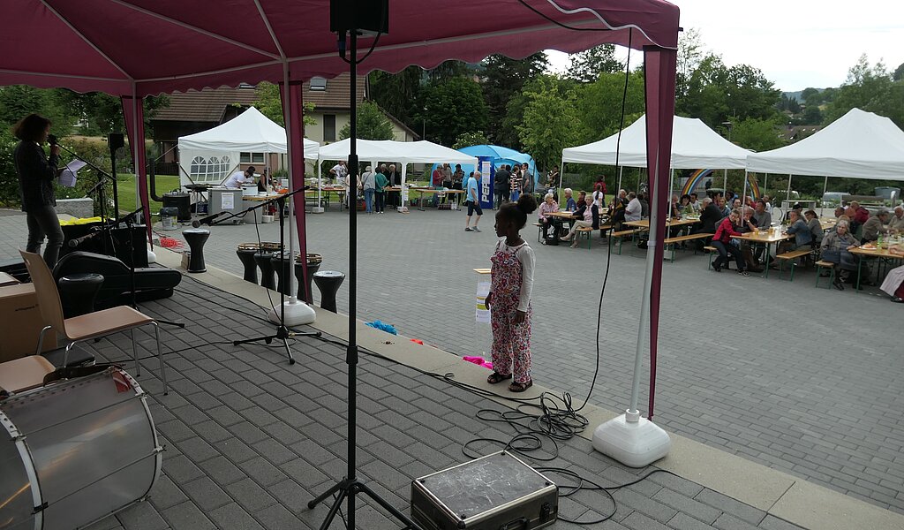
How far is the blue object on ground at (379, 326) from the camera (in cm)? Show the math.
Edge pixels: (365, 322), (398, 334)
True size ≈ 37.0 cm
Apparent size = √((398 - 365)² + (334 - 322)²) = 35 px
Focal length ≈ 610 px
Depth = focal length · true size / apparent size = 610 · 37.0 / 35 = 644.9 cm
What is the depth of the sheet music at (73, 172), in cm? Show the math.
Edge pixels: (79, 159), (64, 186)
True size ≈ 29.8 cm
Apparent size = √((79 - 64)² + (186 - 159)²) = 31 px
Depth = focal length · true size / apparent size = 610 · 29.8 / 31 = 586.4 cm
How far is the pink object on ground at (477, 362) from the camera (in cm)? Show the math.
Edge pixels: (462, 357), (492, 367)
True size ≈ 29.3 cm
Apparent size = √((492 - 462)² + (367 - 357)²) = 32 px
Depth = focal length · true size / apparent size = 610 · 29.3 / 32 = 558.5 cm
